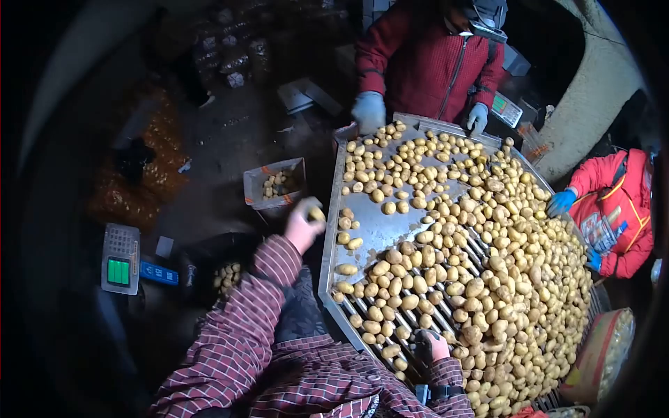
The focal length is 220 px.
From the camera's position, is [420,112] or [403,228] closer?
[403,228]

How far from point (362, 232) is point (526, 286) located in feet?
1.861

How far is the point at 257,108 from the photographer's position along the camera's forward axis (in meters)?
1.909

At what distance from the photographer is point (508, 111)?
3.139 feet

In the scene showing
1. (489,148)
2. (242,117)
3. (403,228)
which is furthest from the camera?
(242,117)

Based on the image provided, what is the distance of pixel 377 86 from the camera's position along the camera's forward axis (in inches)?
25.64

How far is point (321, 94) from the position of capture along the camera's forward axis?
177.0 centimetres

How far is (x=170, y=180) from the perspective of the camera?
1316 mm

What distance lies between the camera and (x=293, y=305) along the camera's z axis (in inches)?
20.60

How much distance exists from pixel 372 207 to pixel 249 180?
0.624m

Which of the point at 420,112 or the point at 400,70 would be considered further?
the point at 420,112

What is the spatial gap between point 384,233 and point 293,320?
0.363 metres

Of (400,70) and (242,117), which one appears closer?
(400,70)

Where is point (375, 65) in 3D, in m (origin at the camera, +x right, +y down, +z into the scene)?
(0.120, -0.493, 0.639)

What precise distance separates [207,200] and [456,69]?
177.0 centimetres

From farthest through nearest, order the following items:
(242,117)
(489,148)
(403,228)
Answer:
(242,117)
(489,148)
(403,228)

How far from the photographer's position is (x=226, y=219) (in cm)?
147.9

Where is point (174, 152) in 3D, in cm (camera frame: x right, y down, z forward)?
(-161.3, -50.2, 155.3)

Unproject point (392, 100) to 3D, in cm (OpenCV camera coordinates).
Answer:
(21.6, -44.4, 82.0)

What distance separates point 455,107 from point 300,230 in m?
0.782

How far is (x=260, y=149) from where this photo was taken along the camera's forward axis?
1723 millimetres

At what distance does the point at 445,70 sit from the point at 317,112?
1515 mm

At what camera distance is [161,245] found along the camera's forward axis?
1.291 m
